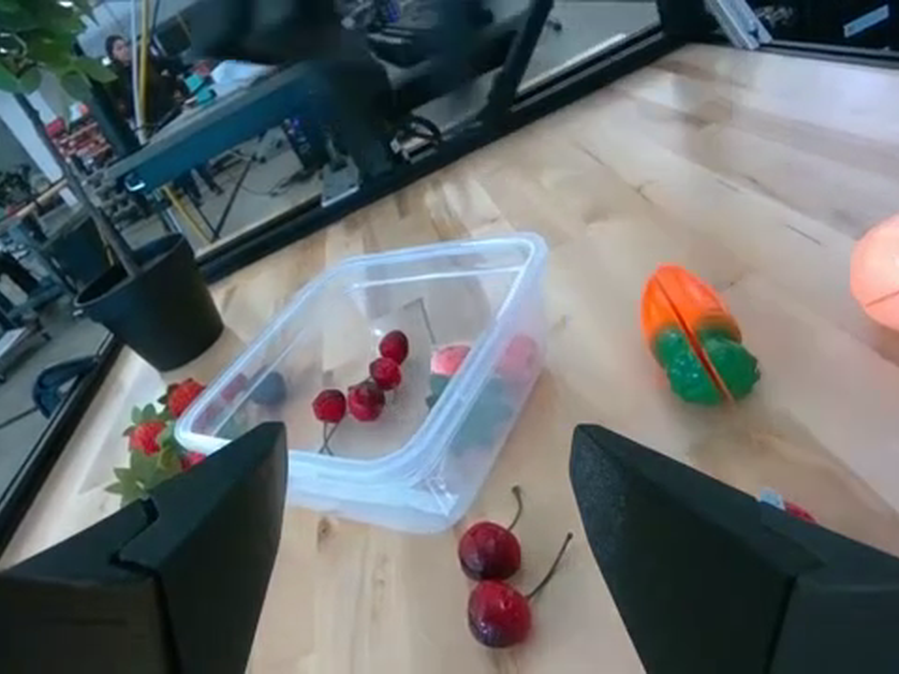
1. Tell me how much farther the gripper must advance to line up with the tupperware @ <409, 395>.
0.239 meters
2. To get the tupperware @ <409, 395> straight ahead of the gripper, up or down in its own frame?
down
